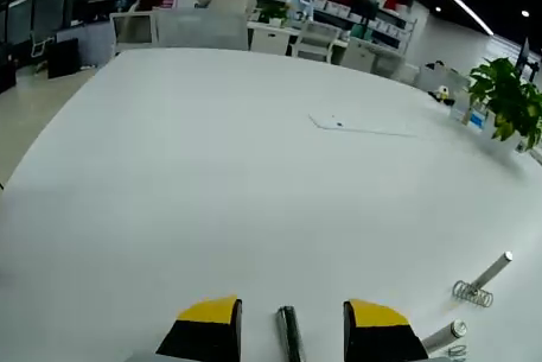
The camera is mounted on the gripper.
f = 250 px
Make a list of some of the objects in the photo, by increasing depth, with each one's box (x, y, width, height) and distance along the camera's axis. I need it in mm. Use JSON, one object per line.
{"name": "silver metal rod", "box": [422, 319, 45, 35], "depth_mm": 103}
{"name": "silver metal rod", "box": [471, 252, 43, 38], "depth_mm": 167}
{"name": "metal coil spring", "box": [452, 280, 41, 27], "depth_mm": 196}
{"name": "white office chair", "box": [155, 8, 94, 43], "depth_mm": 787}
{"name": "white office chair", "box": [110, 12, 48, 44], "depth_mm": 1445}
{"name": "white office chair", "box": [292, 21, 48, 42], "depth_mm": 2610}
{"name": "green potted plant", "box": [260, 5, 27, 22], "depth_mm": 2891}

